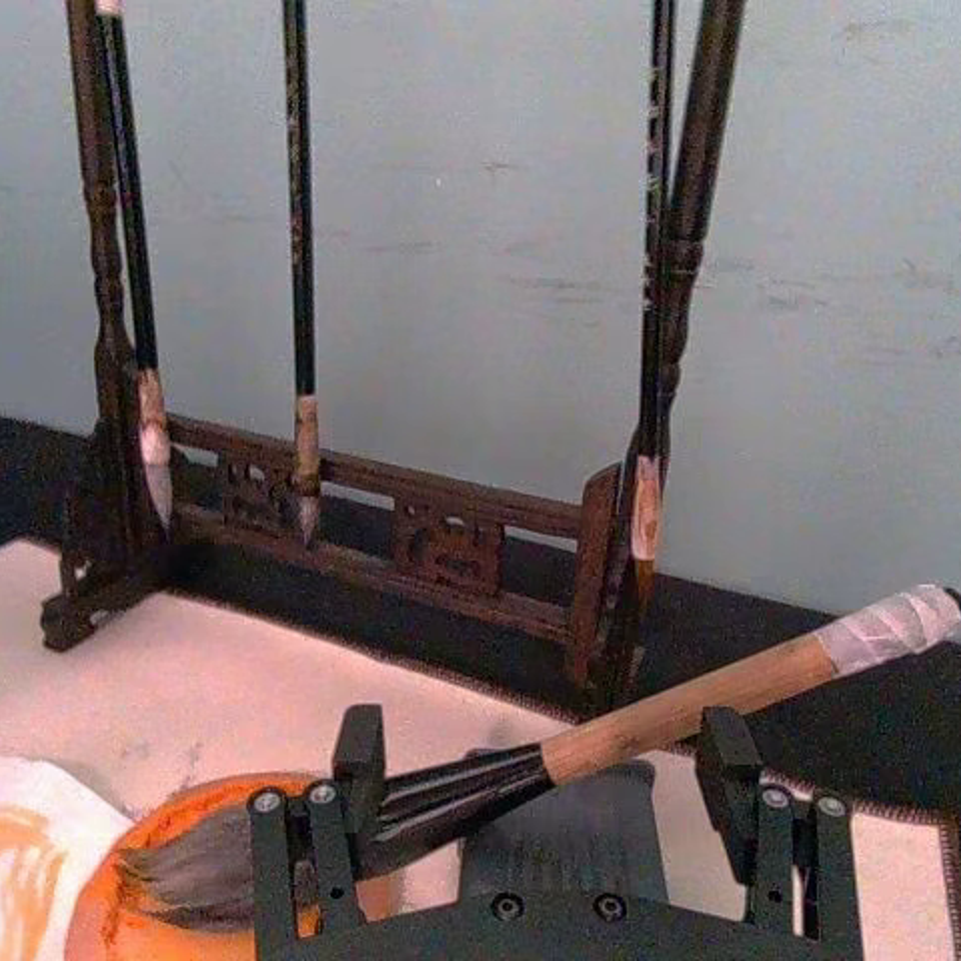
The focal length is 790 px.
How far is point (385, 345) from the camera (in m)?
0.50
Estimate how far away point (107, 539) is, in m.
0.38
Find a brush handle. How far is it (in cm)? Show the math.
Pixel: (907, 621)
Edge pixels: (544, 758), (958, 604)
Size in the image = sqrt((958 - 544)^2 + (758 - 604)^2) = 442 px
Actual size: about 11.6 cm
Depth = focal length * actual size / size in the image = 790 * 11.6 / 442 = 20.7 cm
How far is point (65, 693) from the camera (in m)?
0.35
